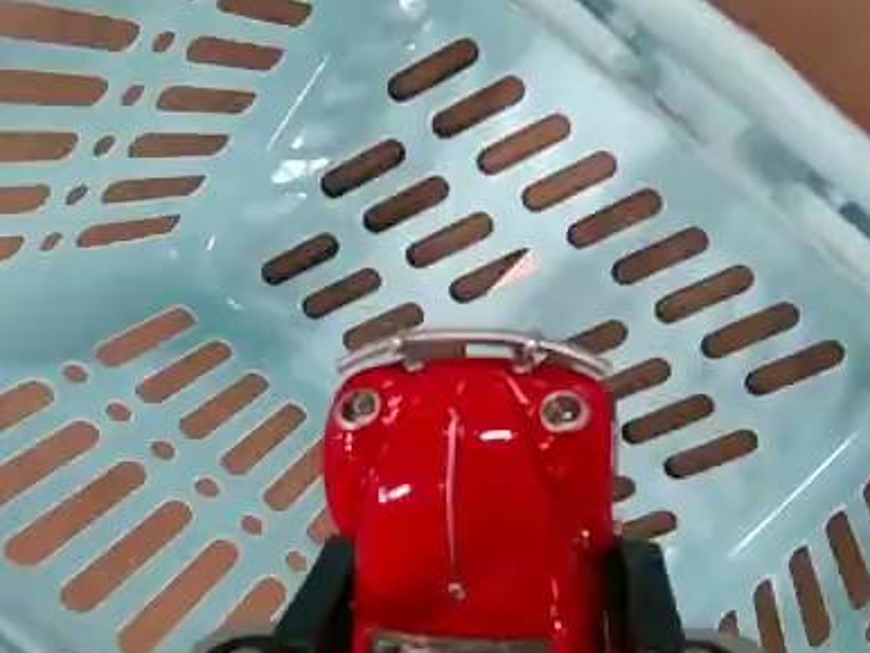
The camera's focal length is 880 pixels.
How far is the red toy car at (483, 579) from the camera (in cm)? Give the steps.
True span ≈ 3.7 cm
Edge pixels: (355, 583), (603, 576)
Apparent span = √((603 - 355)² + (583 - 576)²) = 248 px
Depth = focal length · true span / apparent span = 880 · 3.7 / 248 = 13.1 cm
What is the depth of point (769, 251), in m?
0.314
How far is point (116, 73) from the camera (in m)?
0.245
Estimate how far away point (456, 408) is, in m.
0.133
